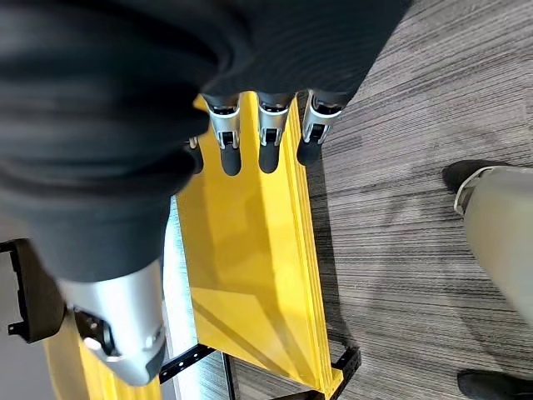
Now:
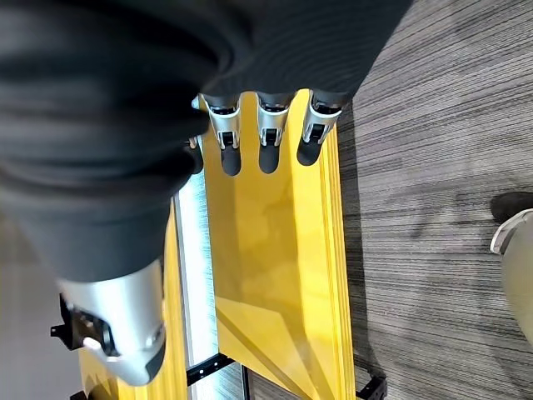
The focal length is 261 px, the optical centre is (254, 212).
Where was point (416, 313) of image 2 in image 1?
[383, 283]
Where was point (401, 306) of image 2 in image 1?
[369, 278]
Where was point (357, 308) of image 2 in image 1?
[328, 285]
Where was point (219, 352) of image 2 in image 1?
[198, 343]
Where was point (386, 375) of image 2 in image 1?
[359, 345]
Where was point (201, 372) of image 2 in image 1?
[180, 364]
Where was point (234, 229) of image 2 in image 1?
[205, 218]
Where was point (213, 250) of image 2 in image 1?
[187, 245]
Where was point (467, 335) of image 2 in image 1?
[429, 299]
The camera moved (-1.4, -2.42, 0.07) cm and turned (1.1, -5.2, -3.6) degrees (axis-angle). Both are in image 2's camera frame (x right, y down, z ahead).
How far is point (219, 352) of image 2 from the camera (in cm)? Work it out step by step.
Match in image 1: (198, 343)
Lens distortion: small
Without the rotation = (198, 343) rotated by (-1.1, 5.2, 3.6) degrees = (214, 344)
Shift in y = 344 − 352 = -8 px, too small to triangulate
Depth ≈ 80.5 cm
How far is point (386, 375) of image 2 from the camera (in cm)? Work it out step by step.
Match in image 1: (359, 345)
Lens distortion: small
Without the rotation = (359, 345) rotated by (-1.1, 5.2, 3.6) degrees = (380, 364)
Shift in y = 364 − 375 = -11 px
Pixels from centre = 364 − 212 = 152 px
Depth = (focal length × move down − pixels from centre × move ahead) ÷ shift = (261 × (-2.42) − 152 × 0.07) ÷ (-11) = (-631.62 − 10.64) ÷ (-11) = -642.26 ÷ (-11) = 58.4 cm
